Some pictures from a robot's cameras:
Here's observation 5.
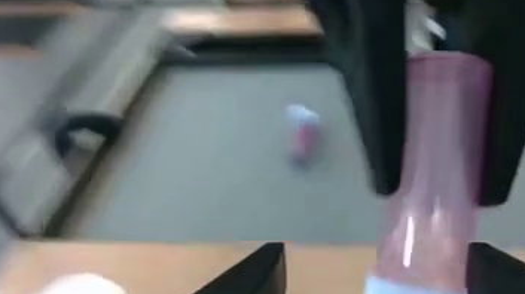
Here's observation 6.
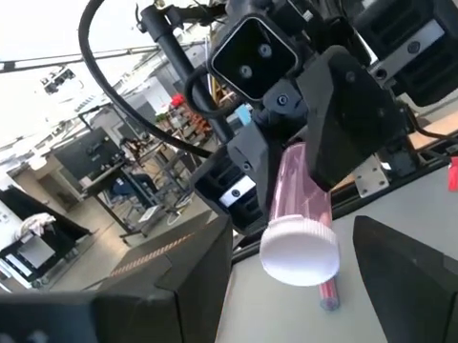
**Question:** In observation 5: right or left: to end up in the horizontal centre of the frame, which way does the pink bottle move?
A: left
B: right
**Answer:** A

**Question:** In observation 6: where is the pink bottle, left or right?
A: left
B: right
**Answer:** B

